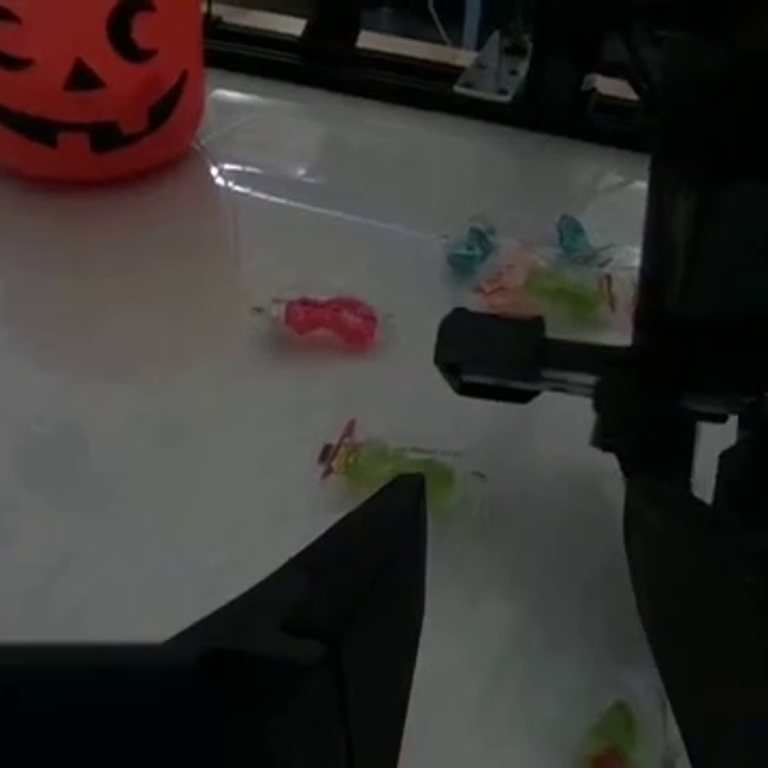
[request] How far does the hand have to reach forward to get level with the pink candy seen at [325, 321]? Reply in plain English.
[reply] The pink candy seen at [325, 321]: 0.230 meters.
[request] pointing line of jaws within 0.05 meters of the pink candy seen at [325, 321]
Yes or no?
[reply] no
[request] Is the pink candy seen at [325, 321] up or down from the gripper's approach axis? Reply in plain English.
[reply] Shift down.
